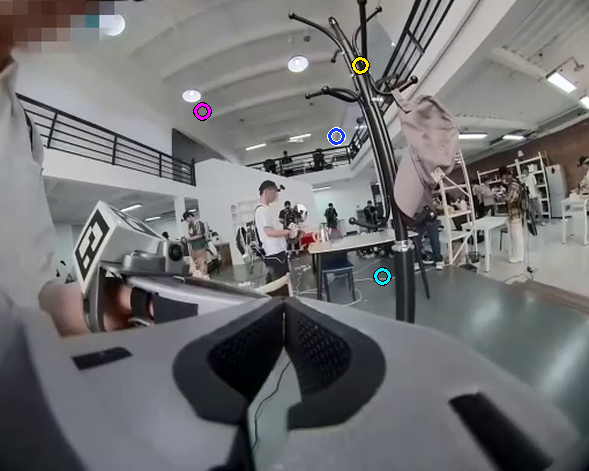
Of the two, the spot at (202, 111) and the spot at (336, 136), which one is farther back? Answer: the spot at (336, 136)
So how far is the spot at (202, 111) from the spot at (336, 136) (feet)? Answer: 20.9 feet
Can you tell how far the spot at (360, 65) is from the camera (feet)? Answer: 1.1 feet
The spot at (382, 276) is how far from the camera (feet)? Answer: 8.9 feet
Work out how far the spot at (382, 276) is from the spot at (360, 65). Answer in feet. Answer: 9.6 feet
